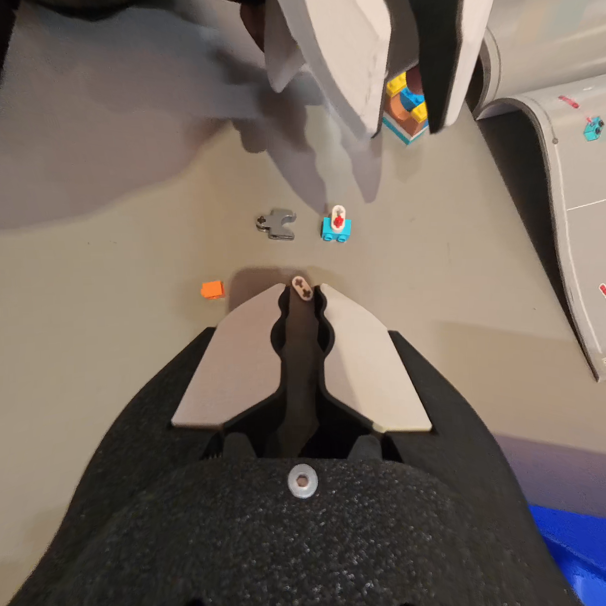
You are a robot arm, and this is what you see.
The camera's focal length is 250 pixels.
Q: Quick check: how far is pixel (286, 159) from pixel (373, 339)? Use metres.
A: 0.134 meters
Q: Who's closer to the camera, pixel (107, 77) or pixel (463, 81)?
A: pixel (463, 81)
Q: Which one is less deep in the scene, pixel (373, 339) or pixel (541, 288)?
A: pixel (373, 339)
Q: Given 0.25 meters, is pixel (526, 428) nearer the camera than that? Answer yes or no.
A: yes
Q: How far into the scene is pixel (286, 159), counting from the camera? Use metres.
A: 0.164 meters
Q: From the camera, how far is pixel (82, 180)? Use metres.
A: 0.158 meters
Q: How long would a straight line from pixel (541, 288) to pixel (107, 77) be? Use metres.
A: 0.311 meters
